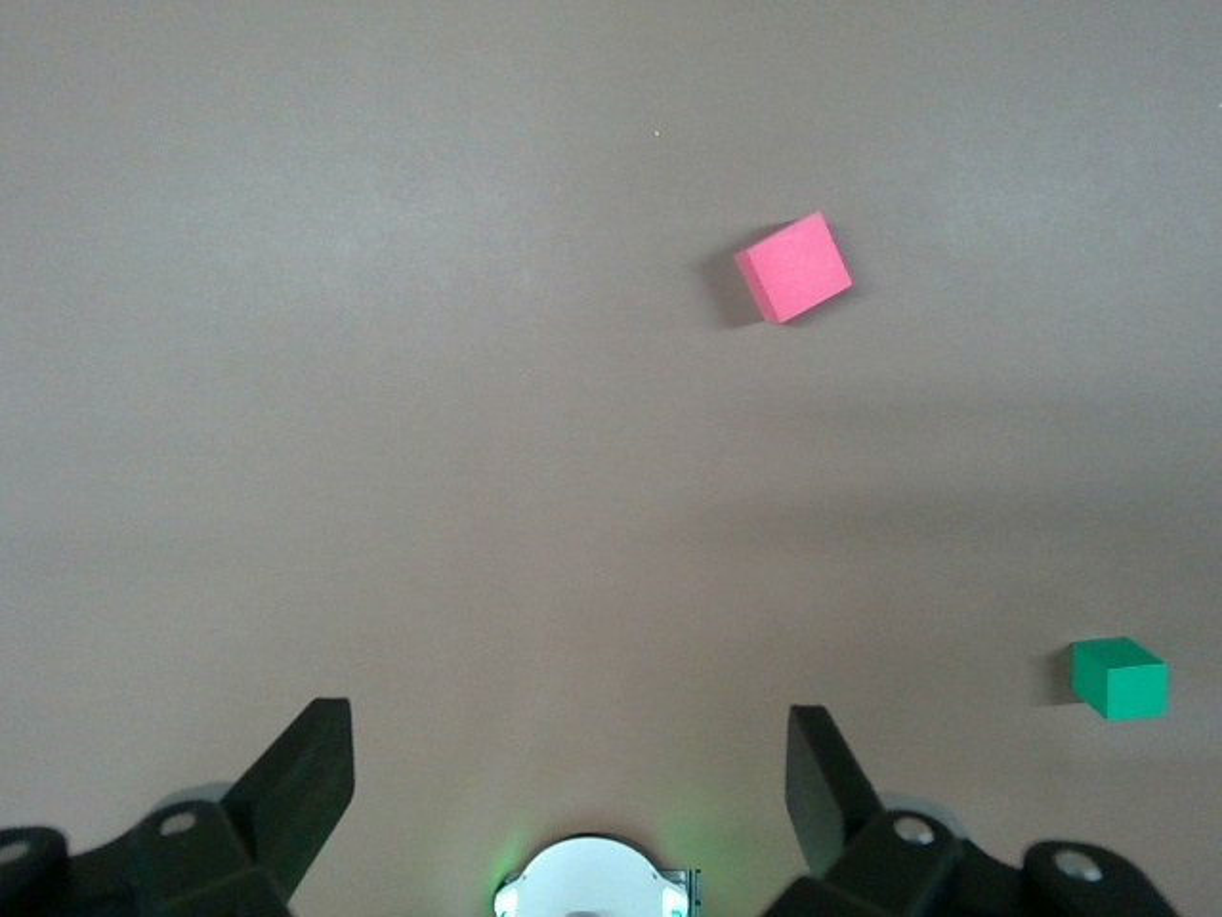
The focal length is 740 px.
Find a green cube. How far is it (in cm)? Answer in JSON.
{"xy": [1117, 673], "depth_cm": 61.5}
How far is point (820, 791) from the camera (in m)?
0.125
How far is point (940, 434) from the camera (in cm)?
62.5
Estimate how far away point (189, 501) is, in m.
0.645
